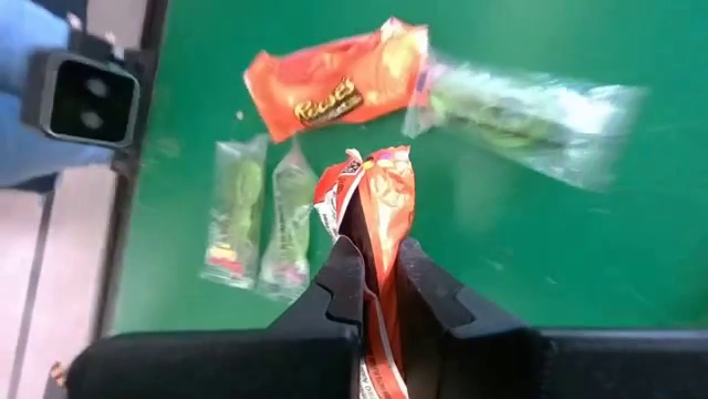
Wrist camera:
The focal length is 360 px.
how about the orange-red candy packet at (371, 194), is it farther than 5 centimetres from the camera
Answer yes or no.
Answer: yes
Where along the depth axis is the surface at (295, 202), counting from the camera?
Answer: about 16.9 centimetres
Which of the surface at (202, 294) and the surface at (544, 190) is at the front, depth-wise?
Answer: the surface at (544, 190)
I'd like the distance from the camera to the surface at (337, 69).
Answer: about 15.4 centimetres
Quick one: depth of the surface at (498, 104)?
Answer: about 13.7 centimetres
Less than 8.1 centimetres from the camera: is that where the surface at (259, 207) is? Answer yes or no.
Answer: no
